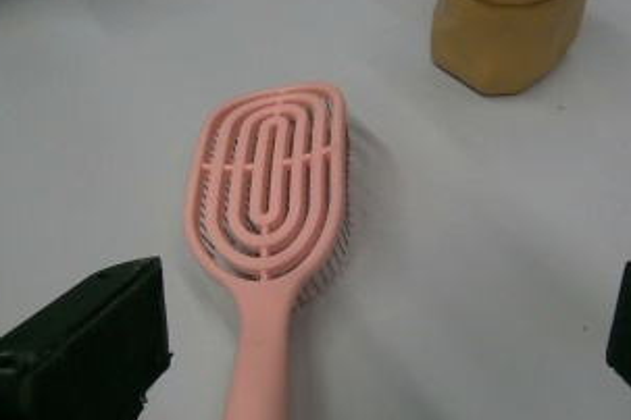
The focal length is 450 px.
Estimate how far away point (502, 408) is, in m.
0.177
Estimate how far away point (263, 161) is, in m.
0.205
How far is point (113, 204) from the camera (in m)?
0.244
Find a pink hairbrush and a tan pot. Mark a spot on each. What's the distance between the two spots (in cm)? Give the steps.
Pink hairbrush: pixel (265, 198), depth ~ 19.9 cm
Tan pot: pixel (505, 28), depth ~ 21.7 cm
Offset across the image ~ 14.0 cm
Depth offset = 21.7 - 19.9 = 1.8 cm
Distance = sqrt(offset across the image**2 + depth offset**2) = sqrt(14.0**2 + 1.8**2) = 14.1 cm
